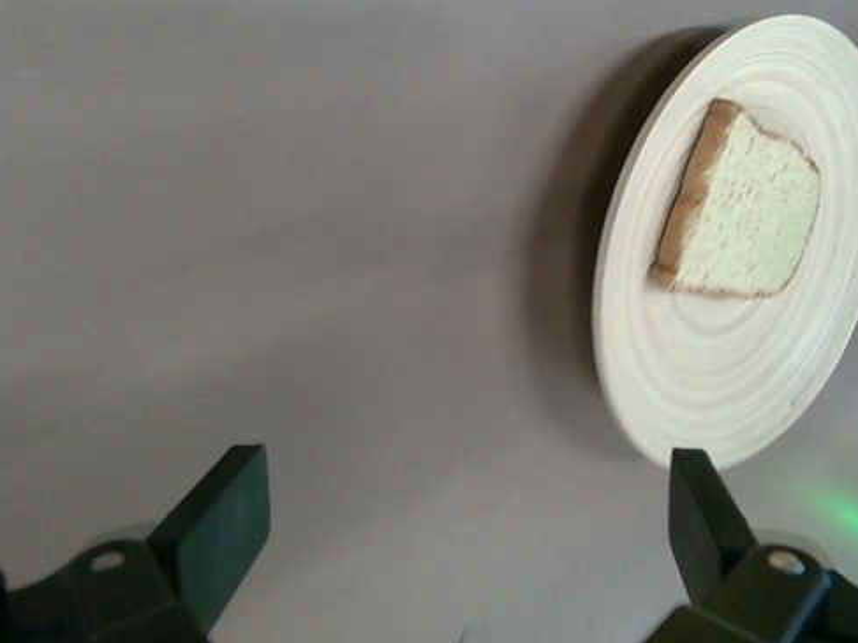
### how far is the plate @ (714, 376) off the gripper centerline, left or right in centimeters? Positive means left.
-15

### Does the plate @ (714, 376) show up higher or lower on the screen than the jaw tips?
higher

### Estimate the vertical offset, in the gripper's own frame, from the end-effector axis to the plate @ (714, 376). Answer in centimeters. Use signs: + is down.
7

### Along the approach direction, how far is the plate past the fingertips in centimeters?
31

